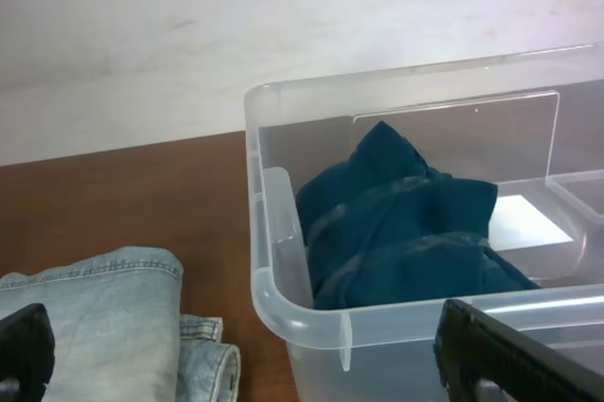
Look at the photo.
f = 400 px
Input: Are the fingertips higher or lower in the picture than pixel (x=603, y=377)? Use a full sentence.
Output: In the picture, the fingertips appear higher than pixel (x=603, y=377).
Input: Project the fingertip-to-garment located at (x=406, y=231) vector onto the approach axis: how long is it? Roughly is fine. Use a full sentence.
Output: Along the tool axis, the garment located at (x=406, y=231) sits beyond the tool tip by 154 mm.
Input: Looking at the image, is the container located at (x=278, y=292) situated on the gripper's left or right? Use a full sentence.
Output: To grasp the container located at (x=278, y=292), the jaws have to slide right.
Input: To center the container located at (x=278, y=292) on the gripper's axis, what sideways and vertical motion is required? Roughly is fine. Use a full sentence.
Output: To line the gripper up with the container located at (x=278, y=292) in its own frame, it should move 12 mm to the right and 28 mm down.
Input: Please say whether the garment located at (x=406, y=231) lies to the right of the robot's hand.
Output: Yes.
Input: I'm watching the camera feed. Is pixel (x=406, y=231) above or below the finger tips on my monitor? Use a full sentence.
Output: Pixel (x=406, y=231) appears above the finger tips in the 2D image.
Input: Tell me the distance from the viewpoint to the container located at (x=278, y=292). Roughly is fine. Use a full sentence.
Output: The range from the camera to the container located at (x=278, y=292) is 145 mm.
